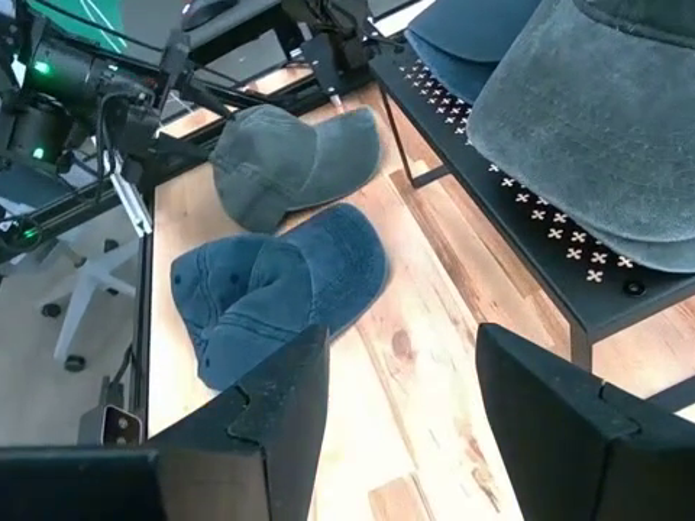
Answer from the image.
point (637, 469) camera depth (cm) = 5.2
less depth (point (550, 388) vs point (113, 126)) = point (550, 388)
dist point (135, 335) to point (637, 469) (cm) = 56.1
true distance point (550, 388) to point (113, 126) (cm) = 55.6
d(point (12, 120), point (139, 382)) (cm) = 30.5
